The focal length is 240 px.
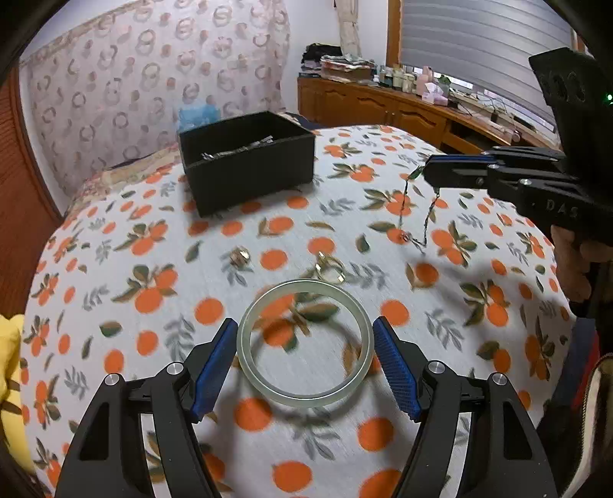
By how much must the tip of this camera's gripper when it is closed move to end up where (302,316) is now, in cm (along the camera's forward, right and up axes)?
(1.8, -0.2, -0.1)

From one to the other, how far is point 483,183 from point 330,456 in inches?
7.04

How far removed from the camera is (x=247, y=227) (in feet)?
0.665

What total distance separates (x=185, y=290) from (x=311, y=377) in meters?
0.109

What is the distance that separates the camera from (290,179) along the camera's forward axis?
9.19 inches

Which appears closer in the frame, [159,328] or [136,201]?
[159,328]

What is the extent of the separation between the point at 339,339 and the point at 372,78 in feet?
6.606

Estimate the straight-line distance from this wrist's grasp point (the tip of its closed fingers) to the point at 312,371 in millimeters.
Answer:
29

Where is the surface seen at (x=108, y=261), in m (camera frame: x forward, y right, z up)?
(0.175, -0.197, 0.000)

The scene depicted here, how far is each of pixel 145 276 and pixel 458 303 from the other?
0.254 meters

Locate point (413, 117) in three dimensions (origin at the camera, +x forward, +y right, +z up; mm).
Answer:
(1108, 637, 851)

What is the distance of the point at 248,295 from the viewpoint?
0.158m

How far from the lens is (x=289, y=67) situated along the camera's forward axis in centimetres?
166.3

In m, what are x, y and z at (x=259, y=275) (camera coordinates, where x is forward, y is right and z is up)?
(0.169, -0.034, -0.010)

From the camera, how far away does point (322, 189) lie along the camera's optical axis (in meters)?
0.242

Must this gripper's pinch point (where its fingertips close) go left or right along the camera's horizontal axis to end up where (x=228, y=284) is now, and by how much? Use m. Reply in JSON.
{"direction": "left", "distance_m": 0.056}

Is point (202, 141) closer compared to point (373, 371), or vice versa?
point (373, 371)

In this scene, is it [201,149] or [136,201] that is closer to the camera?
[136,201]

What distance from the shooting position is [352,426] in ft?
0.337

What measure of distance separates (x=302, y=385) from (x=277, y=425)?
2.8cm

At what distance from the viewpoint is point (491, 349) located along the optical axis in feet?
0.413

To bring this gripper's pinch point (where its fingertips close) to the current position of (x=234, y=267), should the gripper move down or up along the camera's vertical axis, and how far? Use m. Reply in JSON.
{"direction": "up", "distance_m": 0.029}

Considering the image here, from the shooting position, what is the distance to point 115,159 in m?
1.353

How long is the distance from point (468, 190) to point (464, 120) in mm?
1066

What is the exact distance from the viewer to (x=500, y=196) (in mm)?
99

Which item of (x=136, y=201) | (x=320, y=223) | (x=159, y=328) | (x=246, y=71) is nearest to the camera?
(x=159, y=328)

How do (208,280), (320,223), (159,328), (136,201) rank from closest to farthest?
(159,328) → (208,280) → (320,223) → (136,201)
